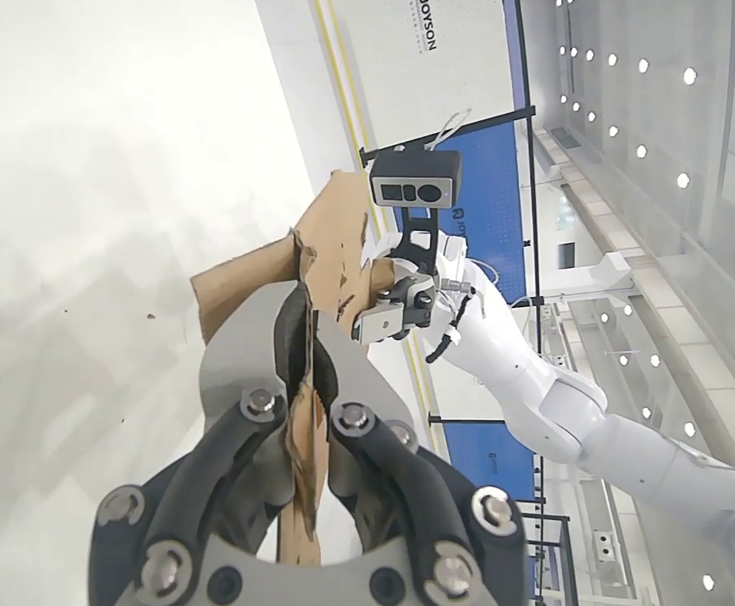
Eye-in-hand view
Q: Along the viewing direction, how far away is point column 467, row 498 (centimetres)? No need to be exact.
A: Roughly 8 centimetres from the viewpoint.
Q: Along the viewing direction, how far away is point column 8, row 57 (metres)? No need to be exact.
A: Around 0.17 metres.
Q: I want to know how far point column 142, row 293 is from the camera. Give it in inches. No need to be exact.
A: 10 inches, roughly.
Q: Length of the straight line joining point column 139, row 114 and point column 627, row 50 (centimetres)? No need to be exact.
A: They're about 792 centimetres apart.
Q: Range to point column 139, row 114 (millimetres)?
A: It's roughly 261 millimetres from the lens.
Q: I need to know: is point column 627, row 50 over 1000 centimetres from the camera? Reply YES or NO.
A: NO
